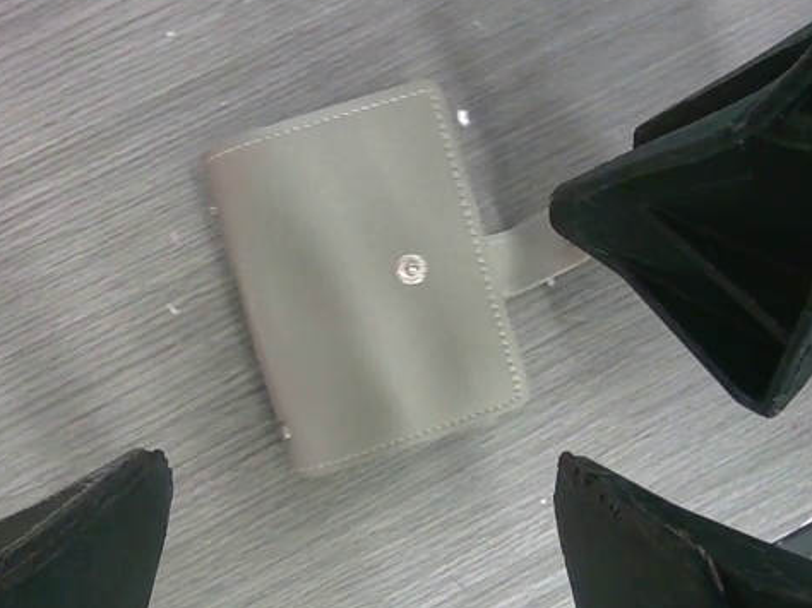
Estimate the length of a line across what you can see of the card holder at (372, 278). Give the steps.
Physical size ≈ 10.3 cm
Edges: (353, 103), (458, 429)
Apparent size = √((458 - 353)² + (429 - 103)²) = 342 px
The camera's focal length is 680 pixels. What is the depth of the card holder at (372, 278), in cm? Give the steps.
Depth = focal length × physical size / apparent size = 680 × 10.3 / 342 = 20.5 cm
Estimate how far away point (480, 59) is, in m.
0.220
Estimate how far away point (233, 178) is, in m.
0.199
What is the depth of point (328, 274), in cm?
20.1
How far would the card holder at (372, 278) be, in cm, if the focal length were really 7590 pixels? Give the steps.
Depth = focal length × physical size / apparent size = 7590 × 10.3 / 342 = 228.6 cm
